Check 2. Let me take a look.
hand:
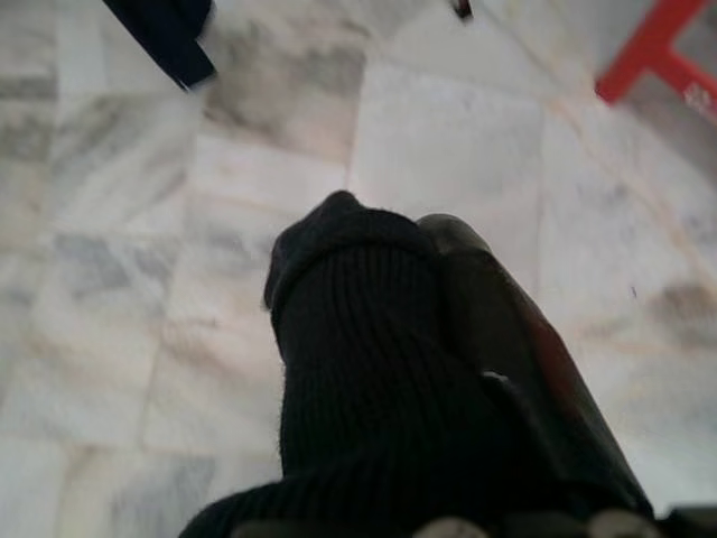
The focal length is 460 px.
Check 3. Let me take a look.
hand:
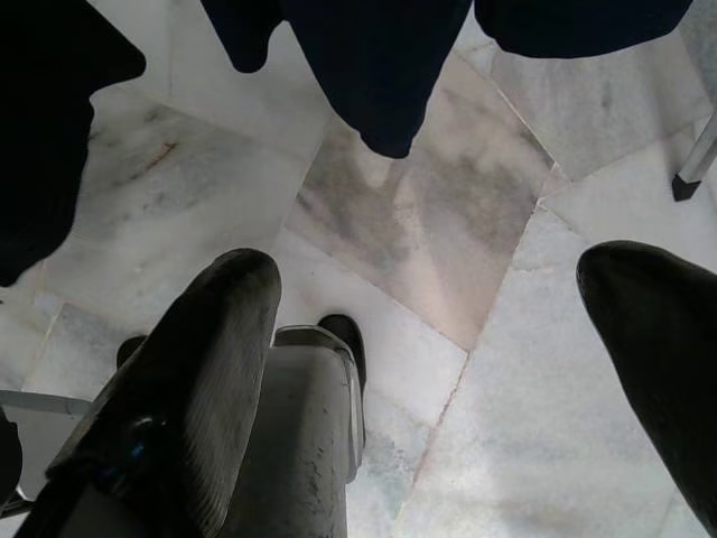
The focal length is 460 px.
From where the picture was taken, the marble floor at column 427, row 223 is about 61.0 cm away.
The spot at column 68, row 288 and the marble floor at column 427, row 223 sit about 49.8 cm from each other.
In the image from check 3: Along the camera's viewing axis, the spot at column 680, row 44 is 62.0 cm out.
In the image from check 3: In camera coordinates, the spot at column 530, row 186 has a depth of 61.1 cm.
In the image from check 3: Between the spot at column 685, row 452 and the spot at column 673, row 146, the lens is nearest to the spot at column 685, row 452.
